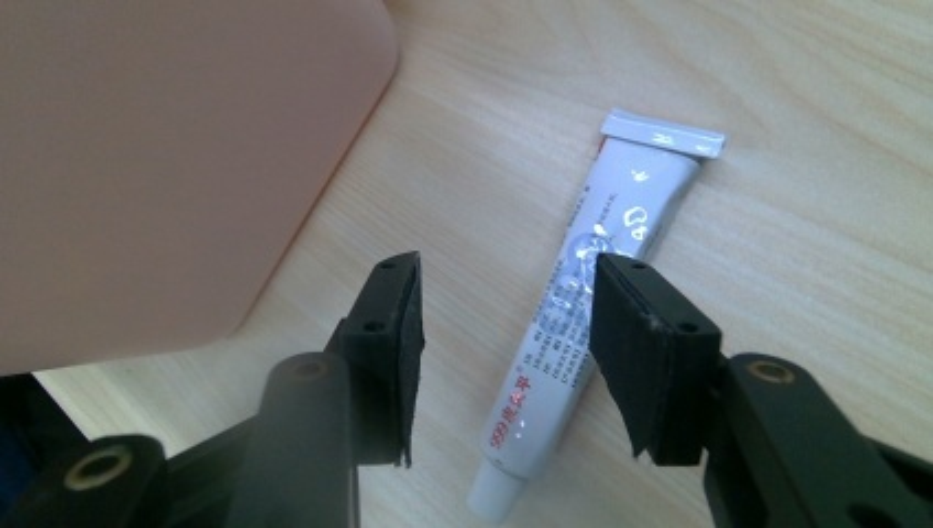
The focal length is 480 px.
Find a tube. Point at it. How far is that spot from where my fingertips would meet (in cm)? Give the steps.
Where the fingertips would meet: pixel (503, 291), depth ≈ 11.2 cm
Tube: pixel (584, 331), depth ≈ 13.6 cm
Forward = object depth - fingertip depth = 13.6 - 11.2 = 2.4 cm
Right of the fingertips ≈ 2.5 cm
Down from the fingertips ≈ 1.3 cm
Distance = sqrt(forward^2 + right^2 + down^2) = sqrt(2.4^2 + 2.5^2 + 1.3^2) = 3.7 cm
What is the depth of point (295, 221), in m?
0.176
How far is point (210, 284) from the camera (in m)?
0.156
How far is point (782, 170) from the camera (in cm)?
13.5
